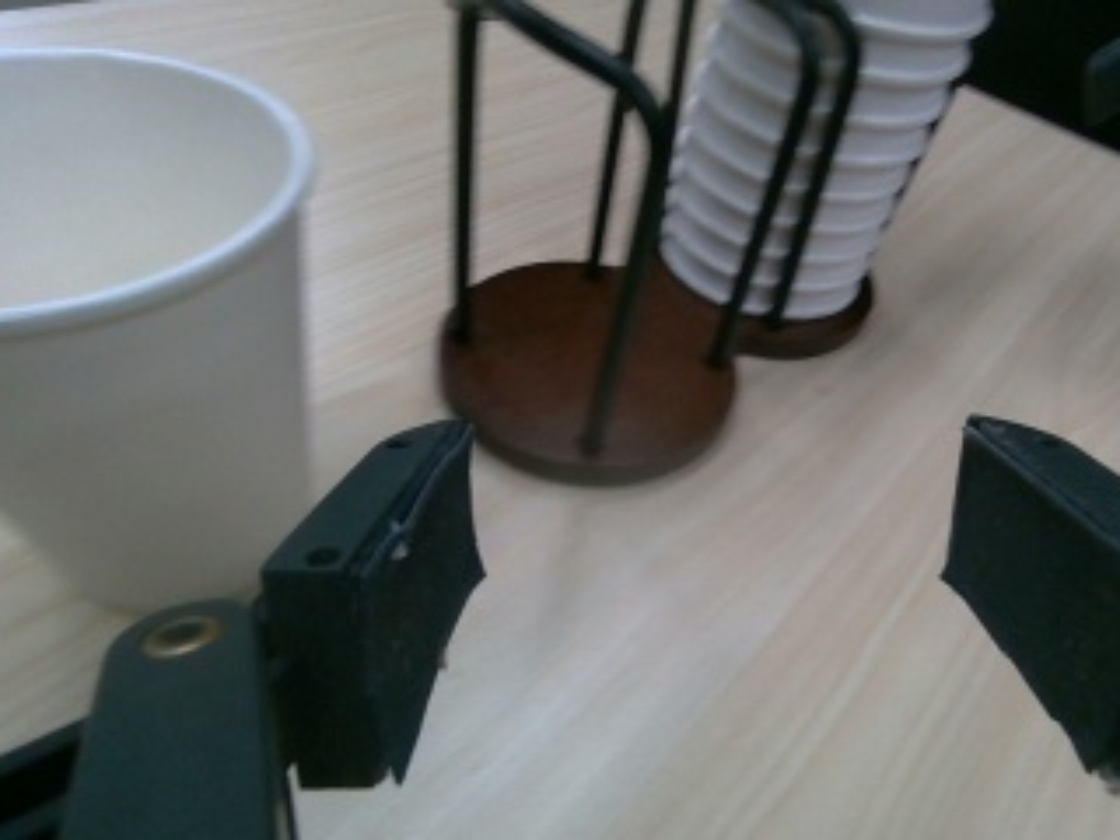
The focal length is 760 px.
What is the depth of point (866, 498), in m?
0.26
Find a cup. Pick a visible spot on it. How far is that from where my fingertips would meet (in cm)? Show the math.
Where the fingertips would meet: pixel (705, 470), depth ≈ 11.4 cm
Cup: pixel (89, 316), depth ≈ 11.3 cm
Ahead = object depth - fingertip depth = 11.3 - 11.4 = -0.1 cm
Right of the fingertips ≈ -9.3 cm
Down from the fingertips ≈ -2.3 cm
Straight-line distance = √(ahead² + right² + down²) = √((-0.1)² + (-9.3)² + (-2.3)²) = 9.6 cm
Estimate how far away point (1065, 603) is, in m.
0.08
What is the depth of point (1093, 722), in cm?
7.2
